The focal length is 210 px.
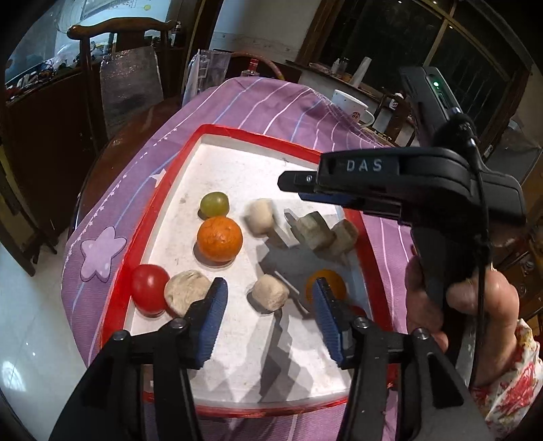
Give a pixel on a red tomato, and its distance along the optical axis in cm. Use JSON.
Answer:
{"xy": [148, 293], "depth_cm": 11.1}

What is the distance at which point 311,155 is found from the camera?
289 millimetres

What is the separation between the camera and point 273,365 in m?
0.12

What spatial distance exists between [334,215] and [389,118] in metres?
1.53

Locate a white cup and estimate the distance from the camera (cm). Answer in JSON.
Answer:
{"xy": [350, 105], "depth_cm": 43.2}

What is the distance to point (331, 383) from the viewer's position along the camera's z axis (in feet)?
0.41

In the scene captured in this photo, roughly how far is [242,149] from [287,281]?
0.643ft

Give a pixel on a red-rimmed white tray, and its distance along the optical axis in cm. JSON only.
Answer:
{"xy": [163, 190], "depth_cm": 16.8}

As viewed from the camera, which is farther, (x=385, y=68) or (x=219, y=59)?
(x=385, y=68)

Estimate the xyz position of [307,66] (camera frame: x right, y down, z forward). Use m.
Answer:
(0.283, -1.219, 1.211)

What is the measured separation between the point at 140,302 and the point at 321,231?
0.526 feet

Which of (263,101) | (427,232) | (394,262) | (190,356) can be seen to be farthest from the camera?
(263,101)

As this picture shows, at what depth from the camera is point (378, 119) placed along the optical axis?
1.28 meters

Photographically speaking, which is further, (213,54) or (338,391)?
(213,54)

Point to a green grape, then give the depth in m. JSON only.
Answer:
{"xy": [214, 204], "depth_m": 0.178}

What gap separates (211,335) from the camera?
83 millimetres

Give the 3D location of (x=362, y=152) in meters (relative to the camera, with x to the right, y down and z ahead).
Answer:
(0.045, -0.037, 0.090)

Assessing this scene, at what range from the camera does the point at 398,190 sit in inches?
3.20

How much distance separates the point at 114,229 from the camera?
16.2 centimetres

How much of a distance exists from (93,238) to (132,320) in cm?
10.4

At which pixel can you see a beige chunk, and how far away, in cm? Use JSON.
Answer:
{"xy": [270, 300], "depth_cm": 13.6}

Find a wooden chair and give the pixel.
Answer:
[85,62]

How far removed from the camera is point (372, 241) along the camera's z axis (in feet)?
0.80
